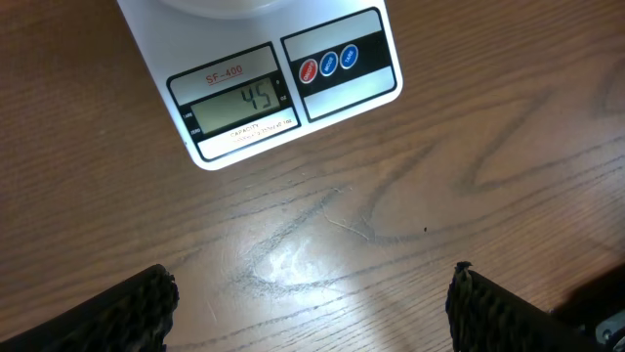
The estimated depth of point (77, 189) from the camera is 20.2 cm.
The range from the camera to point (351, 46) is 20.4 cm.
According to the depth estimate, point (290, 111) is 20.6 cm from the camera.
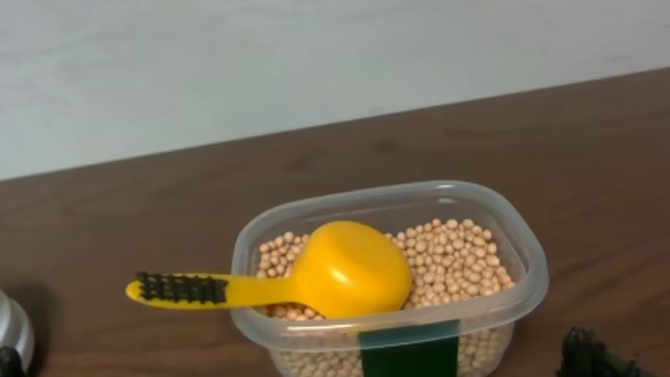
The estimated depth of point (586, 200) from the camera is 42.1 cm.
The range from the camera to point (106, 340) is 34.6 cm.
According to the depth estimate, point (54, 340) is 35.2 cm from the camera.
